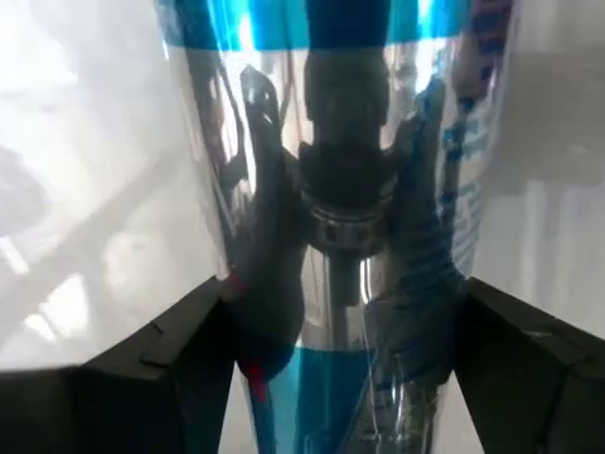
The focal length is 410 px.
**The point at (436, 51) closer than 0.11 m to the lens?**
Yes.

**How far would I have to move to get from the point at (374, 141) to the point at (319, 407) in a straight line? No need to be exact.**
Close to 5 cm.

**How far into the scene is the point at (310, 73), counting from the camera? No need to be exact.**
About 6 cm from the camera.

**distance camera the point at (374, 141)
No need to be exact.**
Maybe 6 cm.

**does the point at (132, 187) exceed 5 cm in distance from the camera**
Yes.

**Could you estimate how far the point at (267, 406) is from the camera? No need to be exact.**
It's roughly 9 cm from the lens.

